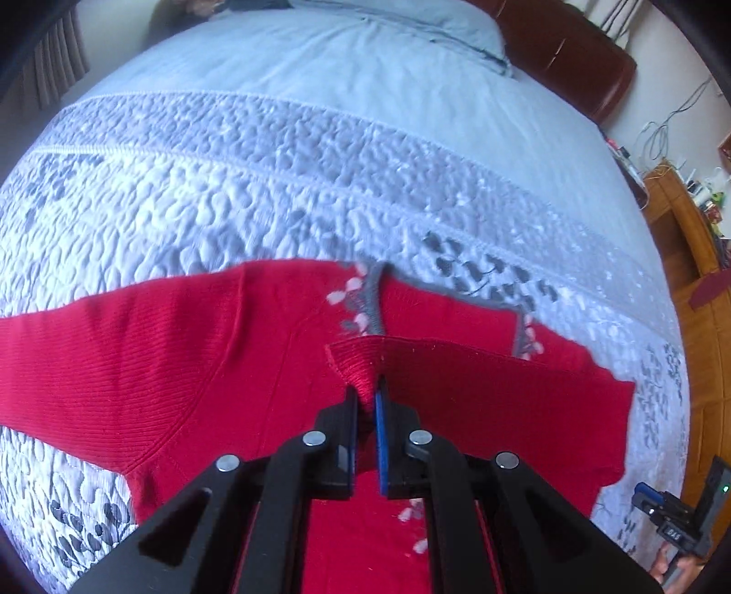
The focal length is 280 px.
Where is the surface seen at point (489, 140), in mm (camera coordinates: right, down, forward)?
(221, -301, 393)

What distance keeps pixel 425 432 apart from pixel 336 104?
0.423 meters

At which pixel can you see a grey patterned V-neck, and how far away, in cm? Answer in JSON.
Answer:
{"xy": [370, 301], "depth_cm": 23.1}

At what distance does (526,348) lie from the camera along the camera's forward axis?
0.253 m

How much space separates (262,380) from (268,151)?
0.243m

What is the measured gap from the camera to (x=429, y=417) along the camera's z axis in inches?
6.54

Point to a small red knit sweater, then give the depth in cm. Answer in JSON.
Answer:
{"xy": [192, 360], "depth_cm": 17.2}

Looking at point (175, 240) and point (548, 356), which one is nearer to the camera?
point (175, 240)

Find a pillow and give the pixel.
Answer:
(411, 18)

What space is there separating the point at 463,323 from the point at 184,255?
0.254 meters

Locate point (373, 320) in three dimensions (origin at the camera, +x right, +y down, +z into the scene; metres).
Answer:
(0.007, 0.008, 0.226)

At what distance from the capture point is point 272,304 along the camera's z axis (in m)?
0.207

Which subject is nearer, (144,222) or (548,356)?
(144,222)

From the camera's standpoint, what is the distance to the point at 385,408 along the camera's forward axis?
0.096 meters

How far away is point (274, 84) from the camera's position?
0.316 m

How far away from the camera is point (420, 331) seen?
0.772 feet

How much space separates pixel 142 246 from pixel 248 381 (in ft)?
0.514

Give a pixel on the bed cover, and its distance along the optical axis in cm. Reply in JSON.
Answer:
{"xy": [274, 192], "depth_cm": 24.7}

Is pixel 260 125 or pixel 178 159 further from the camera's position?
pixel 260 125

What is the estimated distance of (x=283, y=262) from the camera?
0.723ft

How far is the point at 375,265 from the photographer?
241mm
